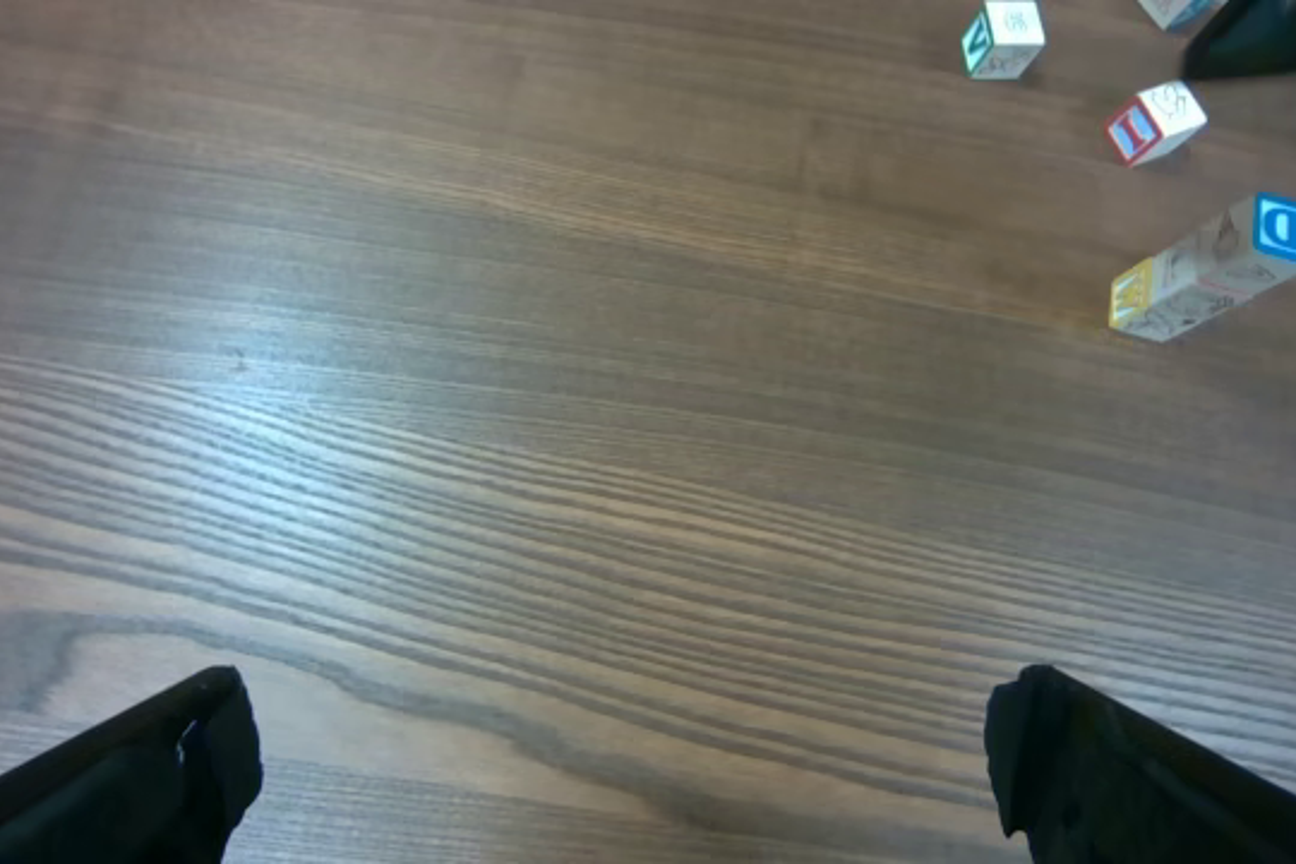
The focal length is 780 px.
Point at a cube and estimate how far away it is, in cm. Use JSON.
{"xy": [1254, 248], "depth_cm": 33.4}
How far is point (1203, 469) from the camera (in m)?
0.40
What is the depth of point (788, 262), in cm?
41.2
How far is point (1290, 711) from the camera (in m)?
0.37
